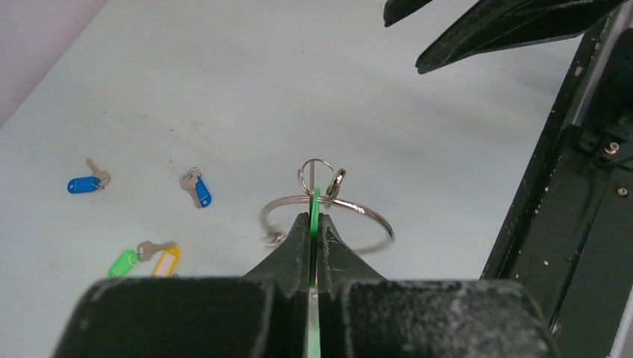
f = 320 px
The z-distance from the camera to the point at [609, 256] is 0.37 m.
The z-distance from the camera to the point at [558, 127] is 0.43 m.
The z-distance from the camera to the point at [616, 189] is 0.39 m.
